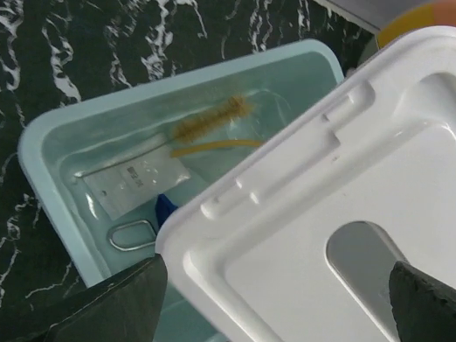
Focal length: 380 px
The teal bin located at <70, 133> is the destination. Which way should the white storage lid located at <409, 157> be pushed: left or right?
left
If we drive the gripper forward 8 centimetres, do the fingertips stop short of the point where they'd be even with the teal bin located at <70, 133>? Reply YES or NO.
YES
